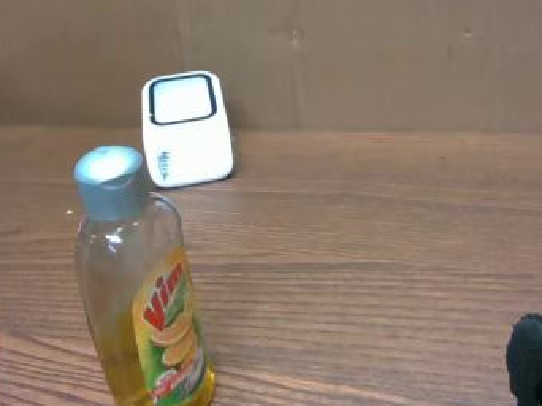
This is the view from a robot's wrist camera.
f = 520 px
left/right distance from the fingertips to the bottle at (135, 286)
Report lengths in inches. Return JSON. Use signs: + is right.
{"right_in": -2.4}

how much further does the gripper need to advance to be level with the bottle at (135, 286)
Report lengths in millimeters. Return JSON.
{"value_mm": 119}

